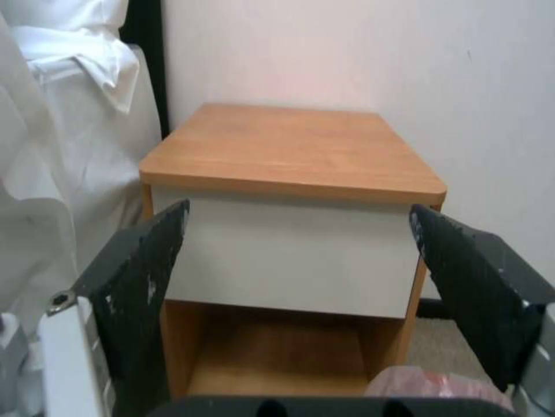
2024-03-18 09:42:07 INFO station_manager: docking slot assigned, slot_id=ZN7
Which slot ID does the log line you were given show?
The log line shows slot ID ZN7.

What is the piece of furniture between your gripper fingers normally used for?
Storing things and holding items on top

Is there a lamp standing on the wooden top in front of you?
No, there isn't.

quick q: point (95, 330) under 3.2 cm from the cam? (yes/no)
no

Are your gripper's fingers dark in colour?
Yes, your gripper's fingers are dark.

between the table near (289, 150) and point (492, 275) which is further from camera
the table near (289, 150)

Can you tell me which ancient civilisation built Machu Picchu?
The Inca

